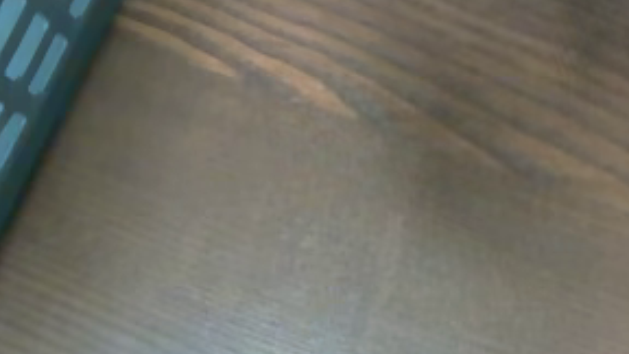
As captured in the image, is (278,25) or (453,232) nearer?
(453,232)

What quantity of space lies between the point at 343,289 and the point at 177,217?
0.085m

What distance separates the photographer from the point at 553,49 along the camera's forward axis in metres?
0.341

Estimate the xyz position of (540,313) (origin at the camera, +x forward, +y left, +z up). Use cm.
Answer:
(31.8, -10.5, -6.4)

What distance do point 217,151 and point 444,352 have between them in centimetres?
14.3

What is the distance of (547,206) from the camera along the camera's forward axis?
32.7 cm

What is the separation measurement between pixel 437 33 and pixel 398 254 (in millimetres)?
111

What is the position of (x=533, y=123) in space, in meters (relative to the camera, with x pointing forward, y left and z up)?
(0.335, -0.107, 0.026)

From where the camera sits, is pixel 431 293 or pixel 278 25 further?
pixel 278 25

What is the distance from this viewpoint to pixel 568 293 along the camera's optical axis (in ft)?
1.043

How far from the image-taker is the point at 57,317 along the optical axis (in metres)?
0.345

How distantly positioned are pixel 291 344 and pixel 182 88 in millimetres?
134

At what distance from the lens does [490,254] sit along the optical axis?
32.6cm

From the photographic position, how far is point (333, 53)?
1.161ft

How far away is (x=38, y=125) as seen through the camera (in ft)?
1.080

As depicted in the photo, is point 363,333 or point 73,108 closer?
point 363,333

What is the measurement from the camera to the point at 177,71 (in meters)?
0.361

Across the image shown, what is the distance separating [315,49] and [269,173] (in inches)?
2.59

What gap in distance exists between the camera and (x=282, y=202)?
343 millimetres

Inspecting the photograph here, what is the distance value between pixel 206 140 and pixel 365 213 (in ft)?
0.277

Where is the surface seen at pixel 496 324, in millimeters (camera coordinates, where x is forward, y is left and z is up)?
(319, -85, -68)
